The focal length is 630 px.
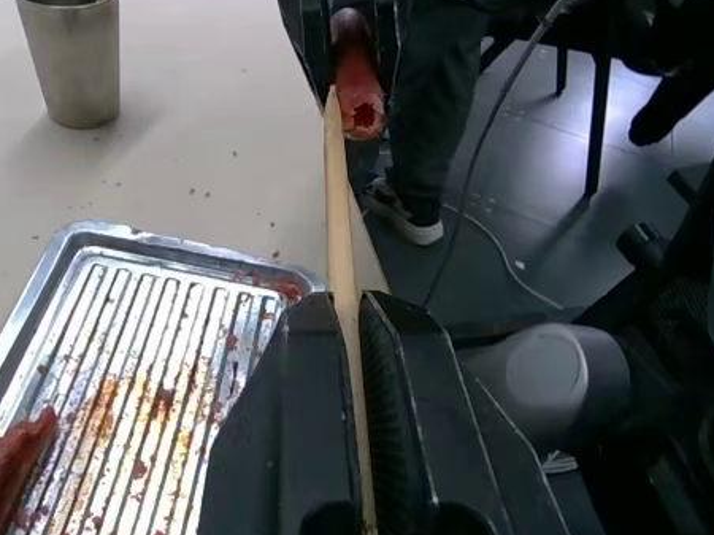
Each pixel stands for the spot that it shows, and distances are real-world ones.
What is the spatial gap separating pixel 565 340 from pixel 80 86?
36.6 centimetres

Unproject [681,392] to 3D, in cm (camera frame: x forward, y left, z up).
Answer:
(43.3, -21.3, -8.3)

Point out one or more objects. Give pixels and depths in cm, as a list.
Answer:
- metal cup (81, 43): 35.7 cm
- wooden skewer (337, 207): 12.9 cm

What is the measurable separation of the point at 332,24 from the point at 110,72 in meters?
0.241

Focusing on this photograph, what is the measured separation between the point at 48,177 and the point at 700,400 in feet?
1.408

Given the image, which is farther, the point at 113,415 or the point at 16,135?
the point at 16,135

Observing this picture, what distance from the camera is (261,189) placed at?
1.246 feet

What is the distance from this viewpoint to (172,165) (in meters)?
0.384

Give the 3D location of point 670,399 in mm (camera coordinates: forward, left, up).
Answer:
(434, -207, -88)

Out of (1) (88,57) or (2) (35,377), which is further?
(1) (88,57)

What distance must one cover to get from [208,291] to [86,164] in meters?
0.135

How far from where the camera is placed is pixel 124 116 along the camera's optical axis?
1.358 ft

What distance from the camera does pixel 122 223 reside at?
1.112ft

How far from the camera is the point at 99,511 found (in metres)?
0.225

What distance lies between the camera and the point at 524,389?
0.465 m

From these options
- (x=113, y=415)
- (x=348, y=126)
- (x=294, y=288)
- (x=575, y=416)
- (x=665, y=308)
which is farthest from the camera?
(x=665, y=308)

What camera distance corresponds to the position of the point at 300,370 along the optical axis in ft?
0.230

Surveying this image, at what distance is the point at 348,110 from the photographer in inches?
6.79
